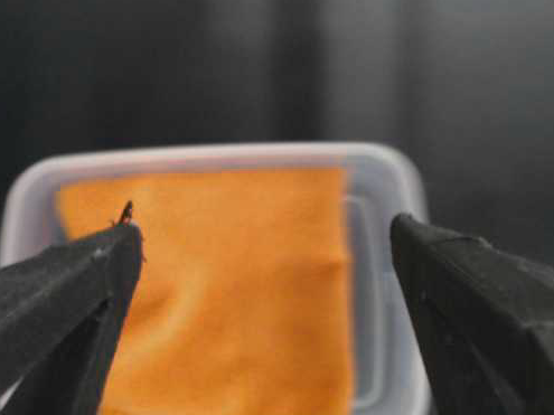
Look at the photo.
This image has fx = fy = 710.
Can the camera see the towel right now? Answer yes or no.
Yes
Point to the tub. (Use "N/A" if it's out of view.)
(388, 389)
